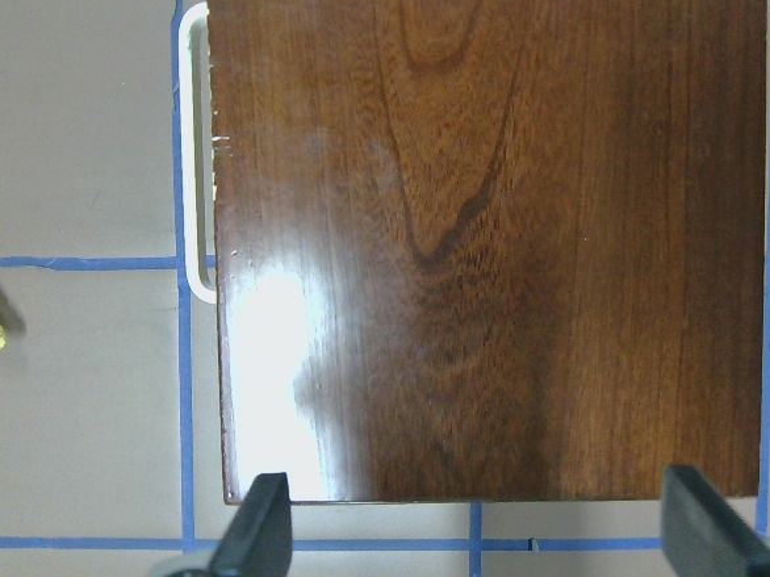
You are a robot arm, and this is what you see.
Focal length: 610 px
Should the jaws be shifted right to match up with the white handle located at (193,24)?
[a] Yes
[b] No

b

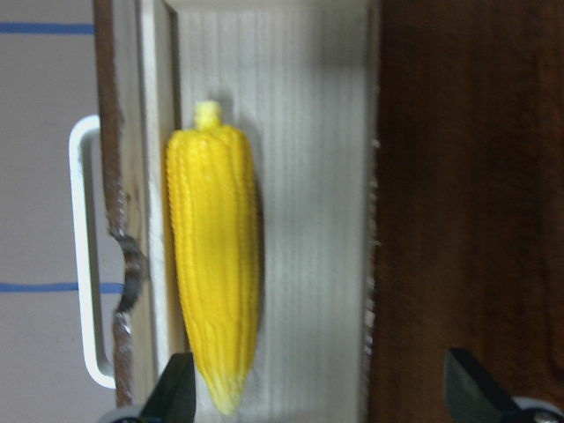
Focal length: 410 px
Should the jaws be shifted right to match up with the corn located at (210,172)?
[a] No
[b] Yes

a

